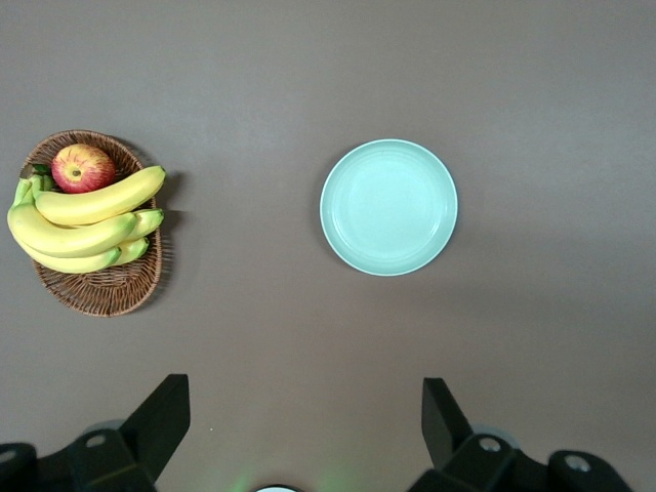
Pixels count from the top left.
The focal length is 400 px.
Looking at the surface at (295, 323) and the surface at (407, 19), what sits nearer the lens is the surface at (407, 19).
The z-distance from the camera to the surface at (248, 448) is 689 mm.
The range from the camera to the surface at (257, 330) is 645 mm.
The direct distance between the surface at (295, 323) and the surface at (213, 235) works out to 190 mm.
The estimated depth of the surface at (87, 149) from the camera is 539 mm.
